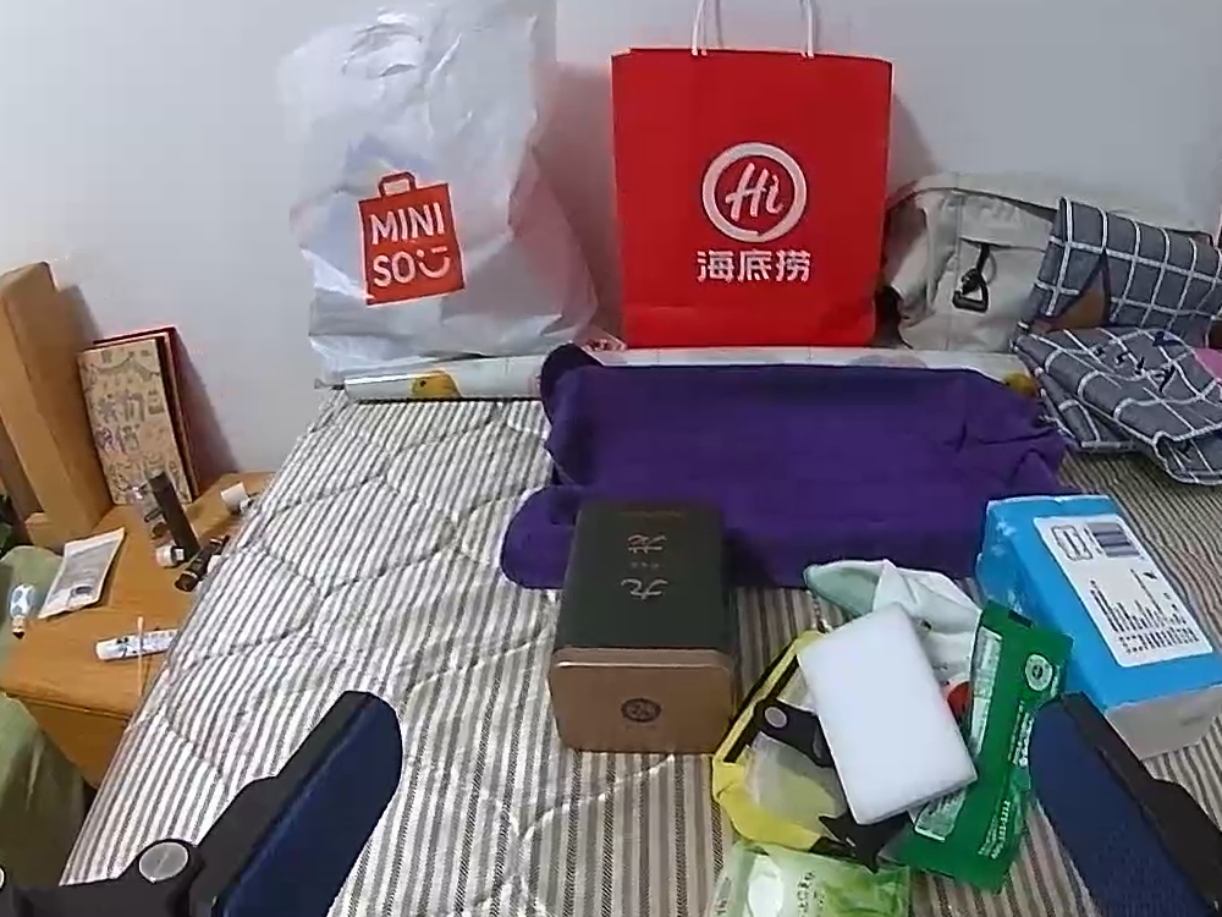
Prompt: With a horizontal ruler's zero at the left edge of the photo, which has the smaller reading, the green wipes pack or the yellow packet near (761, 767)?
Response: The yellow packet.

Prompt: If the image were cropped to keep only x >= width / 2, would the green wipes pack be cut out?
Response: No.

